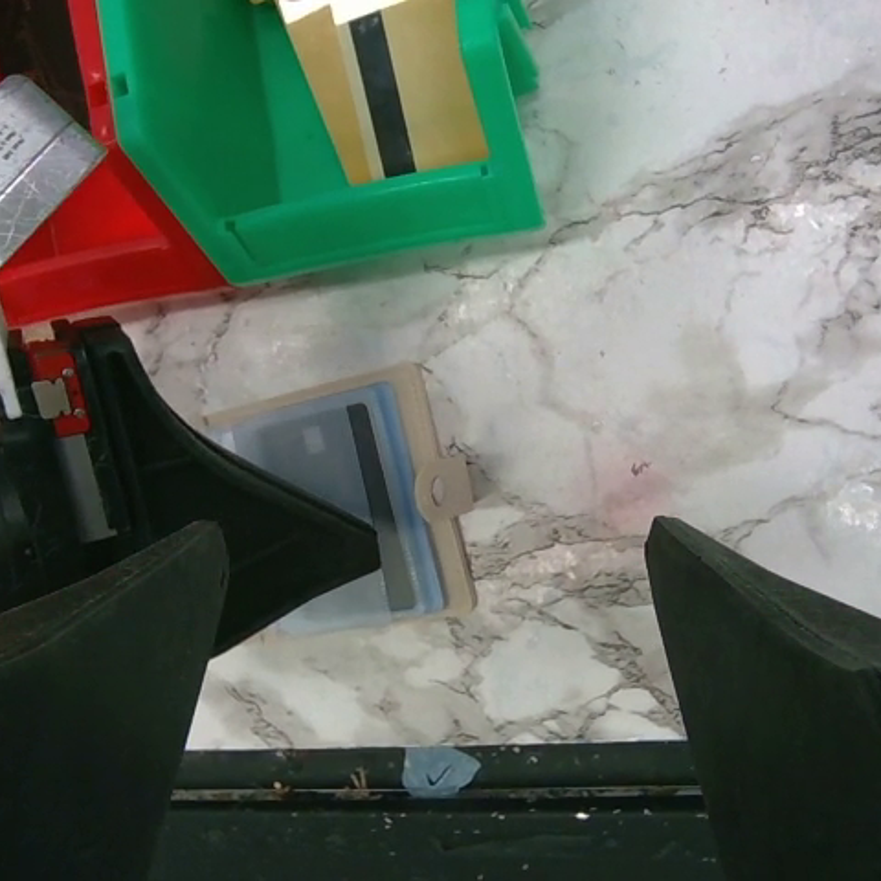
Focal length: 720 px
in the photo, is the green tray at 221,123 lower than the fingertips No.
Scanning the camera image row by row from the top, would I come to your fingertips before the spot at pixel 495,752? Yes.
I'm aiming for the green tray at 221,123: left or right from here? Left, that's it.
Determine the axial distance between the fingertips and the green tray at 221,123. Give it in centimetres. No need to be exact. 17 cm forward.
